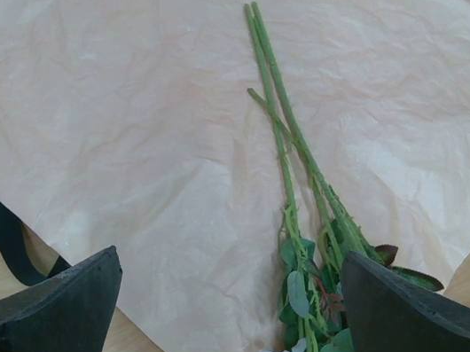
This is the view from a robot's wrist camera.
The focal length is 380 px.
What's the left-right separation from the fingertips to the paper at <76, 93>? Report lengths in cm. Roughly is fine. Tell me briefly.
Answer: Laterally, the paper at <76, 93> lies away from the gripper tips by 14 centimeters left.
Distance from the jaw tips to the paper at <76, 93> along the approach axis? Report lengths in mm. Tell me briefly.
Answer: The approach depth from the fingertips to the paper at <76, 93> is about 214 millimeters.
